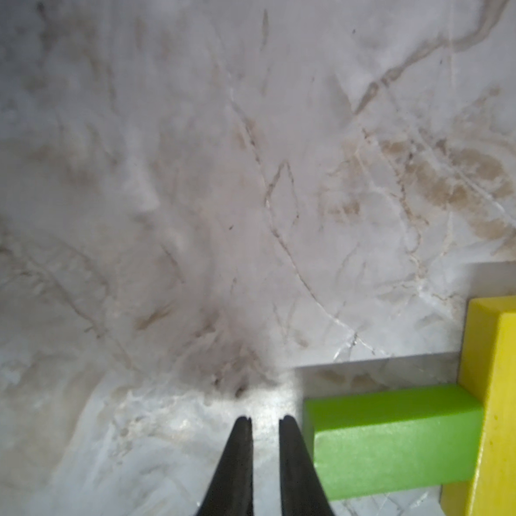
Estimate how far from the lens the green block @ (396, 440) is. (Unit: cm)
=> ~9.9 cm
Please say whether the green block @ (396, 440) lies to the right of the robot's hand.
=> yep
